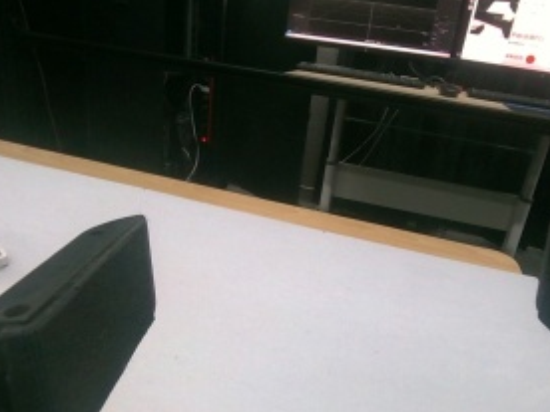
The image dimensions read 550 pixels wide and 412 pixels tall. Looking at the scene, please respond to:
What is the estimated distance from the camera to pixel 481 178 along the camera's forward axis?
2138mm

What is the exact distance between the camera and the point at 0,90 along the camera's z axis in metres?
1.484

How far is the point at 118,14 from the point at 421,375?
1.734 metres

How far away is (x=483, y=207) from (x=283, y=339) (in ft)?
5.847

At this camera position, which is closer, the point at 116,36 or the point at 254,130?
the point at 116,36

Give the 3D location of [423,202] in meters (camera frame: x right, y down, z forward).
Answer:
(0.662, -0.018, 1.894)

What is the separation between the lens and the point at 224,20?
2.229 metres

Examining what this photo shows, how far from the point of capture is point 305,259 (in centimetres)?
37.0

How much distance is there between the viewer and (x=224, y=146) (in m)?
2.425

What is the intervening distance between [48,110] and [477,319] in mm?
1645

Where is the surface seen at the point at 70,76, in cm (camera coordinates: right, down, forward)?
(-70.8, -45.1, 153.8)

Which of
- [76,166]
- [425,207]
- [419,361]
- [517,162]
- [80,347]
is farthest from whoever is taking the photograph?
[517,162]

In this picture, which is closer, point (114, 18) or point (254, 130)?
point (114, 18)

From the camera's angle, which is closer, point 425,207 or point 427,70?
point 427,70

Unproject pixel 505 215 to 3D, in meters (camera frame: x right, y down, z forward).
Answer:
(0.981, 0.042, 1.787)

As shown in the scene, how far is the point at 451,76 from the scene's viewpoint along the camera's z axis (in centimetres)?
182.5

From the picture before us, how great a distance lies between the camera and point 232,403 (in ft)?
0.709

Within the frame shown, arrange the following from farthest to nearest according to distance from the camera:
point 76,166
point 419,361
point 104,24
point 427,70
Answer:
point 427,70 → point 104,24 → point 76,166 → point 419,361

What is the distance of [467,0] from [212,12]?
1247mm

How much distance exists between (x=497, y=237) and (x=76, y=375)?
2192 mm

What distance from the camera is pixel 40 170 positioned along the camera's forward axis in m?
0.501

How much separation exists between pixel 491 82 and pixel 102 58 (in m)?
1.550

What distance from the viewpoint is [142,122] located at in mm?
1718
